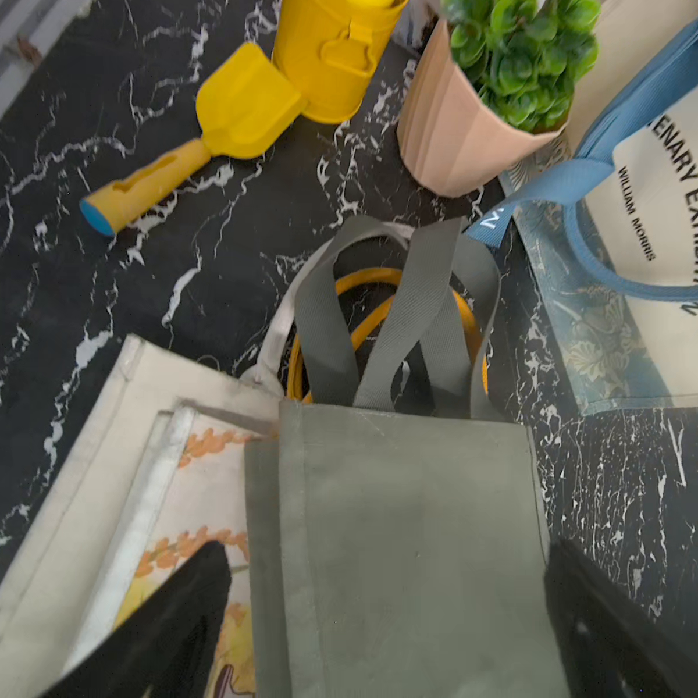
How far across, left or right, is the yellow scoop near (241,109) from the jaws? Answer: 4.9 in left or so.
Please tell me how far I should go up or down in the gripper frame to center on the yellow scoop near (241,109). Answer: Just 4.0 in up.
how far ahead along the gripper direction is the yellow scoop near (241,109) Answer: Still 12.3 in.
